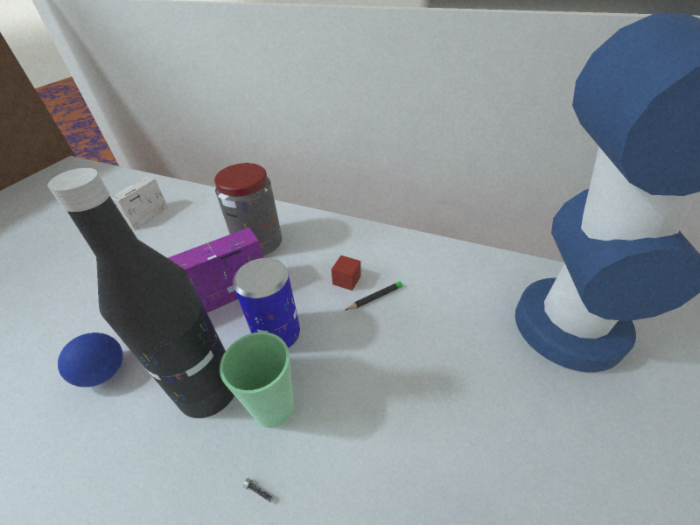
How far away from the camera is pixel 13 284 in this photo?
595mm

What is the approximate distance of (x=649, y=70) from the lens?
0.836ft

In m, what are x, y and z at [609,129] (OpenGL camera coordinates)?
(0.208, 0.107, -0.283)

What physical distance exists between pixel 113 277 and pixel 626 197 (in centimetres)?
44.4

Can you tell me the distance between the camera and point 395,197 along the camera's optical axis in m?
0.782

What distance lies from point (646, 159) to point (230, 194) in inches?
19.16

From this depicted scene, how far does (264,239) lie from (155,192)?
0.287 metres

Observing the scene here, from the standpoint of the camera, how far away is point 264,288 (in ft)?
1.332

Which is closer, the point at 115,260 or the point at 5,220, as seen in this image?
the point at 115,260

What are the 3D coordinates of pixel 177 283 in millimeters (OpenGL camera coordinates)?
(-153, -18, -313)

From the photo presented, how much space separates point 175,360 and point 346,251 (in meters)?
0.352

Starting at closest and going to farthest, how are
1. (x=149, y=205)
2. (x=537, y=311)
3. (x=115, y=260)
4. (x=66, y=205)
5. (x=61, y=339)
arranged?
(x=66, y=205) → (x=115, y=260) → (x=537, y=311) → (x=61, y=339) → (x=149, y=205)

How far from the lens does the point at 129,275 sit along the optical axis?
0.924ft

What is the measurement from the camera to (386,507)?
13.85 inches

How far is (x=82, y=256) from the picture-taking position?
642 millimetres

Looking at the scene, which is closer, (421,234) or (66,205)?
(66,205)

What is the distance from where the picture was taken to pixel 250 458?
388 mm
